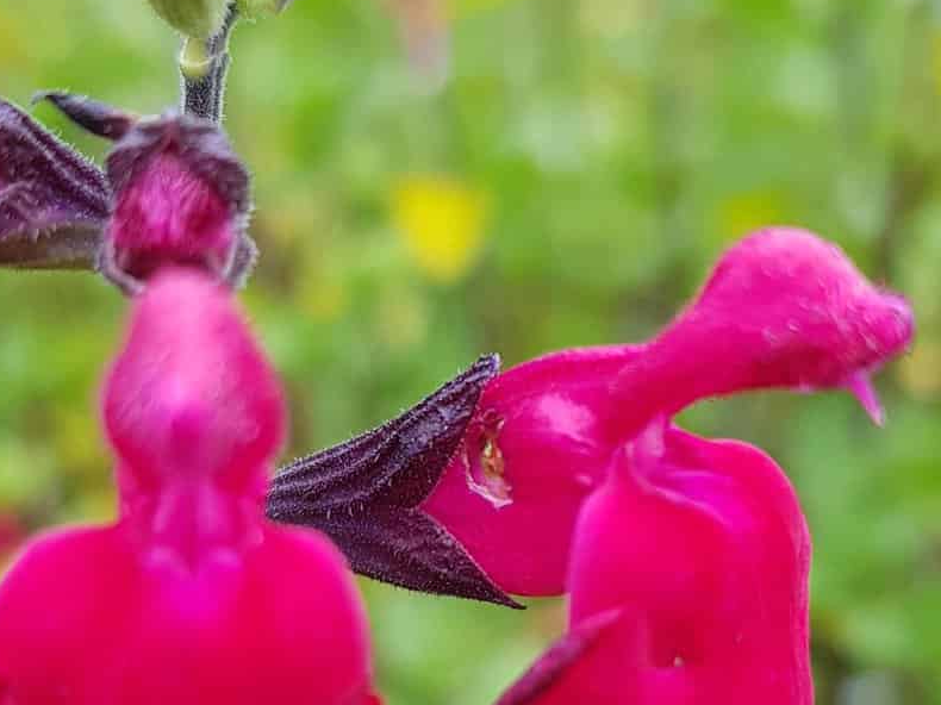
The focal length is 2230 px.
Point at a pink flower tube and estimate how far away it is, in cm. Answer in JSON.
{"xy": [645, 381], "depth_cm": 8.7}
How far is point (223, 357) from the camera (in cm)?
7.6
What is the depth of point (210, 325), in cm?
7.7
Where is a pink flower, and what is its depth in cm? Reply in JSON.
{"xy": [145, 693], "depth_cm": 7.1}
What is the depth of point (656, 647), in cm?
7.9
